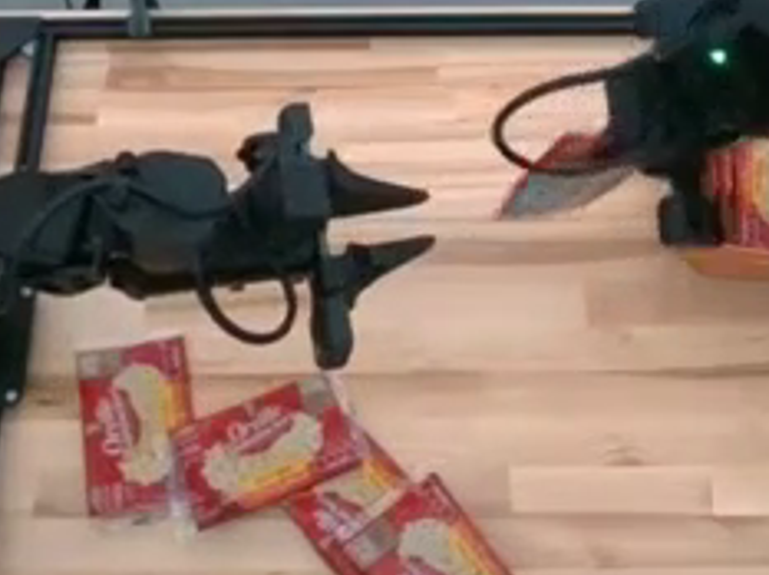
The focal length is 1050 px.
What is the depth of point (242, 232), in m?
0.69
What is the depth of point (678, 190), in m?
0.71
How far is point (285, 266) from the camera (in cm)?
70.1
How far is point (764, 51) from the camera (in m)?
0.62
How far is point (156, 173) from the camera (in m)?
0.62
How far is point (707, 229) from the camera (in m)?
0.72
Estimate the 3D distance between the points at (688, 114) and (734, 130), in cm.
3.4
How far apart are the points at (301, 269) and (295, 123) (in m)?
0.10
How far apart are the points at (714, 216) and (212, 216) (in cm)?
34.1
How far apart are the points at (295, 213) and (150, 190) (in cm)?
8.8
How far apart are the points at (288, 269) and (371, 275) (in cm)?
6.0
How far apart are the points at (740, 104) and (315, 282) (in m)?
0.30
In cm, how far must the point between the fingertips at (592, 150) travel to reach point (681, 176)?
9.8
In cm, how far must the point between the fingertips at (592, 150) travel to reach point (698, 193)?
11.6
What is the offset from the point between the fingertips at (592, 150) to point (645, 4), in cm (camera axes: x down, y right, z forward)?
-10.2, 2.8, -6.3
